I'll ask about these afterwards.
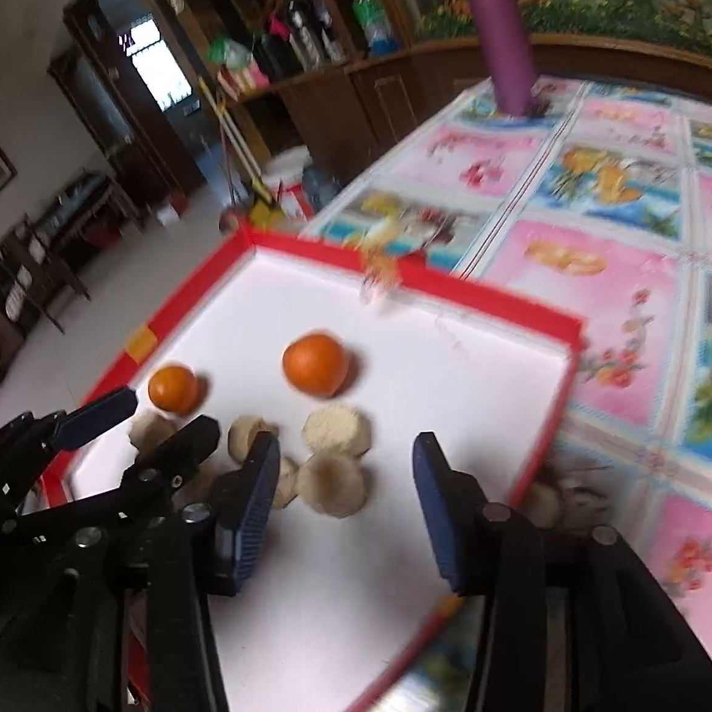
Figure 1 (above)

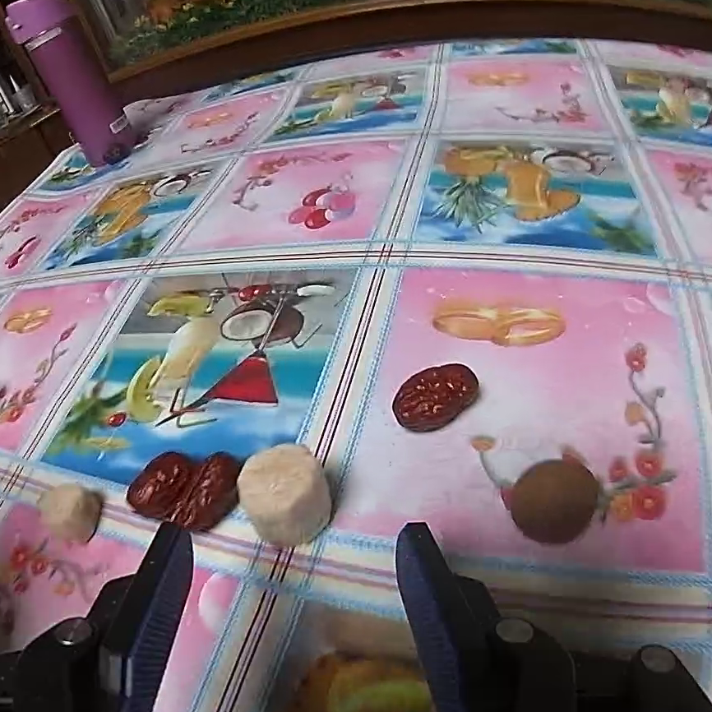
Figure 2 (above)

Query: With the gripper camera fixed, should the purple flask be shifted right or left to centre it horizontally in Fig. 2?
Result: right
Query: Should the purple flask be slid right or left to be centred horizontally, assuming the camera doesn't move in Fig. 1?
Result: left
